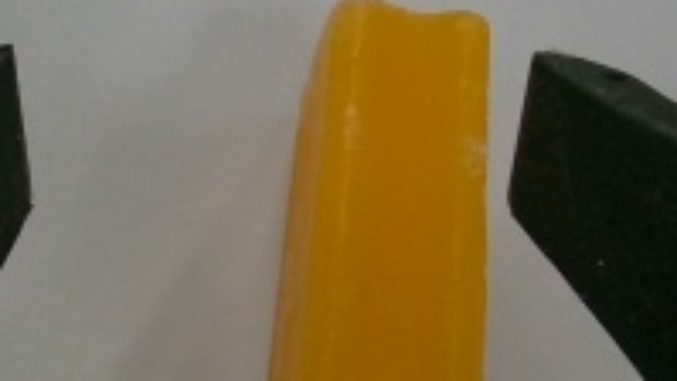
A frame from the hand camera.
Is point (192, 229) more remote from the camera than point (600, 280)? Reply YES or NO.
Answer:
YES.
How far is point (192, 229) to point (185, 209)?
Answer:
roughly 0.2 inches
Answer this for the image: point (586, 246) closer to the camera than point (233, 267)? Reply YES or NO.
Answer:
YES.
Point (178, 73) — depth?
Answer:
It's 7.8 inches away.
Less than 6 inches from the camera: is that where point (185, 209) is? Reply YES or NO.
Answer:
NO.
Depth estimate for point (362, 348), please.
Answer:
Somewhere near 4.9 inches.
What's the distance between point (178, 73) and point (600, 280)?
Answer:
5.3 inches
